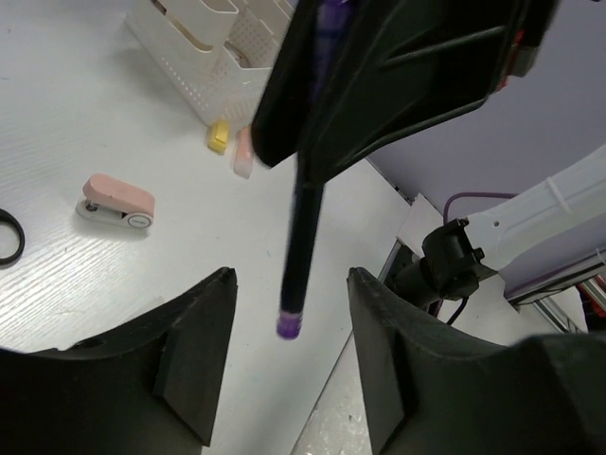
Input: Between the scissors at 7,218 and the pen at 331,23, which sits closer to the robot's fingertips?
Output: pen
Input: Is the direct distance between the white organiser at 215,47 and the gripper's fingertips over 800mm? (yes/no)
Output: No
